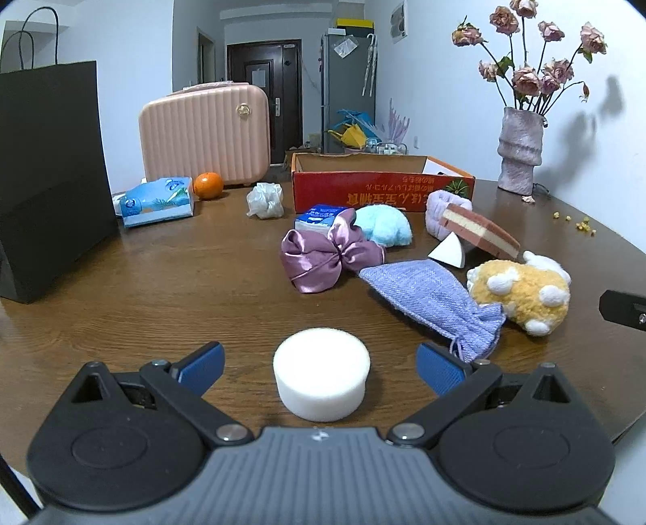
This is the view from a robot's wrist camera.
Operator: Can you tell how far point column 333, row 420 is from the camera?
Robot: 173 millimetres
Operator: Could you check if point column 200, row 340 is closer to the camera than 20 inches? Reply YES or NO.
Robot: YES
